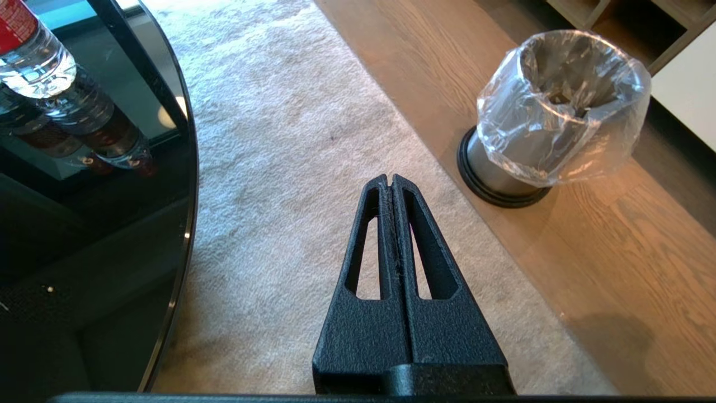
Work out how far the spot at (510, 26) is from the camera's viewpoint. 41.0 in
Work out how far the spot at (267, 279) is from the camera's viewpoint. 28.8 in
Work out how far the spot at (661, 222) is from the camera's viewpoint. 32.1 in
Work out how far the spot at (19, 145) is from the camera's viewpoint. 13.8 in
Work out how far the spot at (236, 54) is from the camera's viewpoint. 37.2 in
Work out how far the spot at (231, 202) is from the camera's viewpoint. 31.0 in
